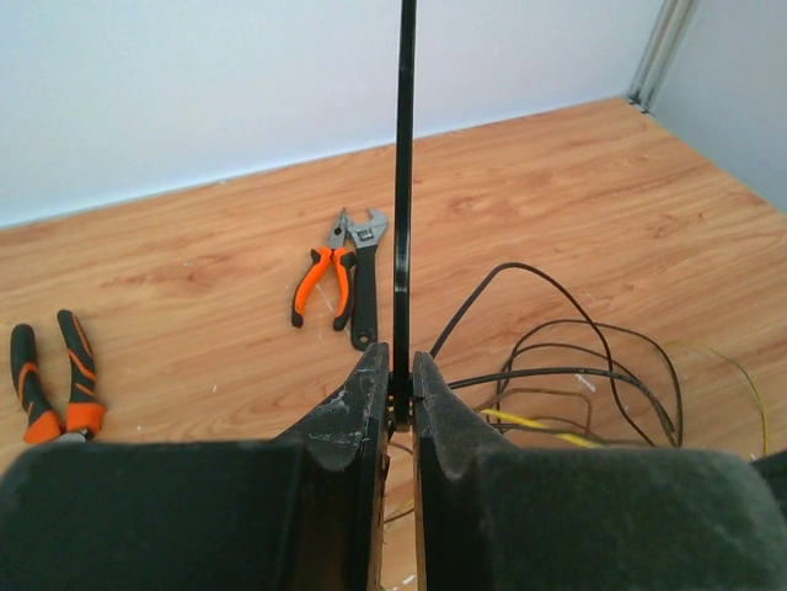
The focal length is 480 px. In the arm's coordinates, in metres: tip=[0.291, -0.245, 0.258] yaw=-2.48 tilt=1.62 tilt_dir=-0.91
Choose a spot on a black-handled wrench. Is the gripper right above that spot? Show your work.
Black-handled wrench: pixel (367, 233)
Where the gripper would land: (399, 566)
Offset right in the picture ≈ -0.043 m
Offset up in the picture ≈ 0.322 m
Picture right, in the arm's axes = (cos(yaw), sin(yaw)) = (cos(-2.48), sin(-2.48)) = (-0.789, -0.614)
Picture up, in the arm's axes = (-sin(yaw), cos(yaw)) = (0.614, -0.789)
Move = offset right * picture right + offset up * picture up = -0.043 * (-0.789, -0.614) + 0.322 * (0.614, -0.789) = (0.232, -0.228) m
Target = tip + move = (0.291, -0.245) + (0.232, -0.228) = (0.523, -0.473) m
Distance to move = sqrt(0.232^2 + (-0.228)^2) = 0.325 m
Lined up (within 0.02 m)? 0.325 >= 0.02, so no
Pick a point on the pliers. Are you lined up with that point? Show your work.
Pliers: pixel (86, 411)
Where the gripper would land: (399, 566)
Offset right in the picture ≈ -0.249 m
Offset up in the picture ≈ 0.097 m
Picture right, in the arm's axes = (cos(yaw), sin(yaw)) = (cos(-2.48), sin(-2.48)) = (-0.789, -0.614)
Picture up, in the arm's axes = (-sin(yaw), cos(yaw)) = (0.614, -0.789)
Move = offset right * picture right + offset up * picture up = -0.249 * (-0.789, -0.614) + 0.097 * (0.614, -0.789) = (0.256, 0.076) m
Target = tip + move = (0.291, -0.245) + (0.256, 0.076) = (0.547, -0.169) m
Distance to move = sqrt(0.256^2 + 0.076^2) = 0.267 m
Lined up (within 0.02 m)? 0.267 >= 0.02, so no
